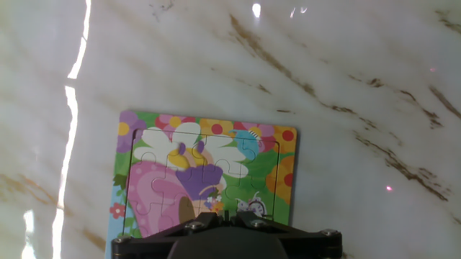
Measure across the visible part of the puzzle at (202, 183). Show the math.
Actual size ≈ 14.7 cm
Edge pixels: (114, 174), (290, 192)
Size in the image = √((290 − 114)² + (192 − 174)²) = 177 px
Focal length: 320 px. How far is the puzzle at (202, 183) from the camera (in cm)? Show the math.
Distance from the camera = focal length × actual size / size in the image = 320 × 14.7 / 177 = 26.6 cm
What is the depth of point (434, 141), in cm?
26.3
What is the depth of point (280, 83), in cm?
27.0
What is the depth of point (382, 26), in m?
0.265
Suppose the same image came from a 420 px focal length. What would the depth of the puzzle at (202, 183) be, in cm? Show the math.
Distance from the camera = focal length × actual size / size in the image = 420 × 14.7 / 177 = 34.9 cm
